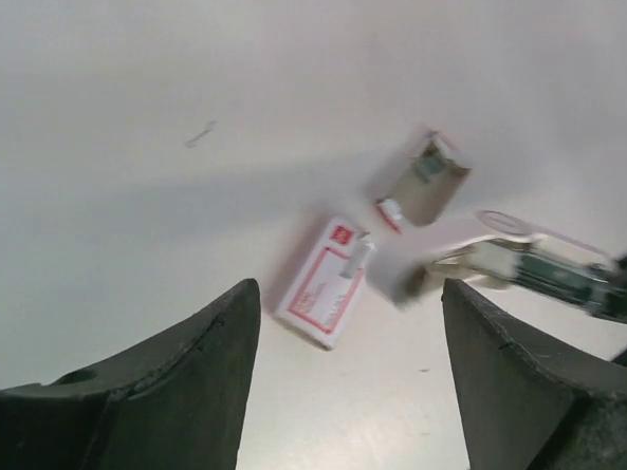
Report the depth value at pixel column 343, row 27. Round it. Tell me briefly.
12 in from the camera.
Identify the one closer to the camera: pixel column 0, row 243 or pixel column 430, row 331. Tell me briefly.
Pixel column 0, row 243, it seems.
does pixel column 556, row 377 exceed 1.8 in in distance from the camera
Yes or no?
yes
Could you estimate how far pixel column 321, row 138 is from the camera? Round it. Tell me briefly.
Around 11 in.
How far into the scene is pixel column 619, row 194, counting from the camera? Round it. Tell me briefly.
Roughly 16 in.
